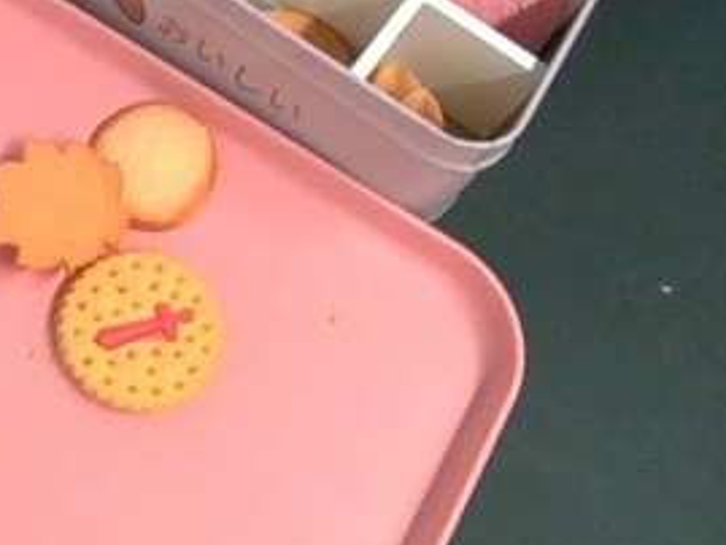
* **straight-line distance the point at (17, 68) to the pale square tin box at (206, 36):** 6.2 centimeters
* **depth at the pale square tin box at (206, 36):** 35.1 centimeters
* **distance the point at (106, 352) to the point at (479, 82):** 13.6 centimeters
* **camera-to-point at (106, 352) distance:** 33.1 centimeters
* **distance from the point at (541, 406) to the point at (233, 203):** 10.9 centimeters
